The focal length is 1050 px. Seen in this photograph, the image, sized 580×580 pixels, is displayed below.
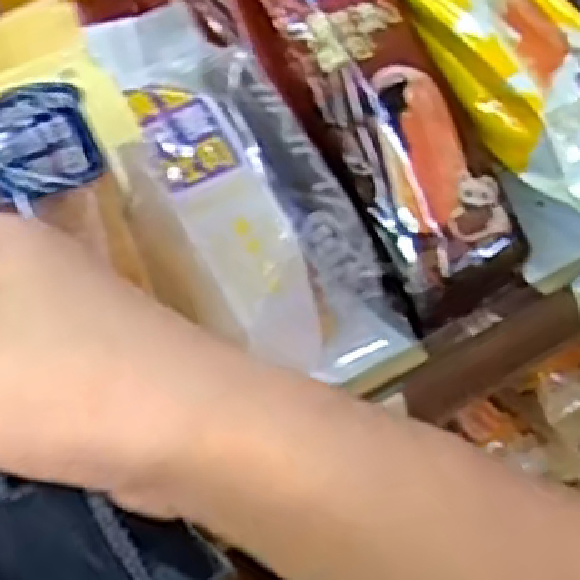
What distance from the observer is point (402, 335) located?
0.502 meters

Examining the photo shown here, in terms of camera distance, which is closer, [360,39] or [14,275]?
[14,275]

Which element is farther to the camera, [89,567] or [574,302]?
[574,302]

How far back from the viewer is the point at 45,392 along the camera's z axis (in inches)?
10.17

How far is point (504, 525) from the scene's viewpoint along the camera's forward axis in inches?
10.77

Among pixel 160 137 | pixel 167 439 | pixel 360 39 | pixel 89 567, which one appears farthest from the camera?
pixel 360 39

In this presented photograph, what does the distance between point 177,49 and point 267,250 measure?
124 millimetres

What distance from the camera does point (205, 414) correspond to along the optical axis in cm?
25.7

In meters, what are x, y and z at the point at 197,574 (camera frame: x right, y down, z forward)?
(-0.028, 0.086, 0.316)

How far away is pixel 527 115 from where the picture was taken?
517mm

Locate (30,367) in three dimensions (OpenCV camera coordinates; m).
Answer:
(-0.063, 0.019, 0.259)

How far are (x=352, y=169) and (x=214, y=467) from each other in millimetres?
279

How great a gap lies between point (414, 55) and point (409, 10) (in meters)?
0.035

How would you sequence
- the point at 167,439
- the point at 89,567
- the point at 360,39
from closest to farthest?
1. the point at 167,439
2. the point at 89,567
3. the point at 360,39

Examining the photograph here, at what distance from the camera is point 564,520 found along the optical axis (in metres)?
0.283

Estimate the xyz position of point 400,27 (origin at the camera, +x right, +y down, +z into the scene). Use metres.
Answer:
(0.056, -0.133, 0.532)

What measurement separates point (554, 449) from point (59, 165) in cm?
41.2

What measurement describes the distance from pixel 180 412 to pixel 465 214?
0.290 m

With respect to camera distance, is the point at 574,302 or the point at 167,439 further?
the point at 574,302

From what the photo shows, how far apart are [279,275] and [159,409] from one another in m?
0.198

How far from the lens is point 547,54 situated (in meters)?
0.532

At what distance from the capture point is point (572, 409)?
26.63 inches

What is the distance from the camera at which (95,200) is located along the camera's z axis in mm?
410
